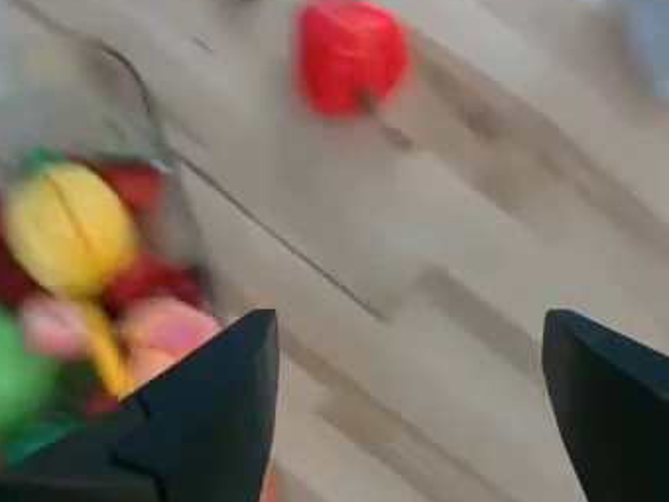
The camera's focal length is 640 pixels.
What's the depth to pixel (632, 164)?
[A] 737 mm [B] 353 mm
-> [B] 353 mm
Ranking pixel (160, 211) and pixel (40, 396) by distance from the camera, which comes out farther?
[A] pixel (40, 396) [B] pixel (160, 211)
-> [B] pixel (160, 211)
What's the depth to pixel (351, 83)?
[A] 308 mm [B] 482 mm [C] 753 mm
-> [A] 308 mm
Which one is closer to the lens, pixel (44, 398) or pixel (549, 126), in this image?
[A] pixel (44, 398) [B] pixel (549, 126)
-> [A] pixel (44, 398)
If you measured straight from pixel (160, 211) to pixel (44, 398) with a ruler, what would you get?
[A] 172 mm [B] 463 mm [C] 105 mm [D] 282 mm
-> [C] 105 mm
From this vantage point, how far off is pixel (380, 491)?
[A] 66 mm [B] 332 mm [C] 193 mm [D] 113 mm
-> [B] 332 mm
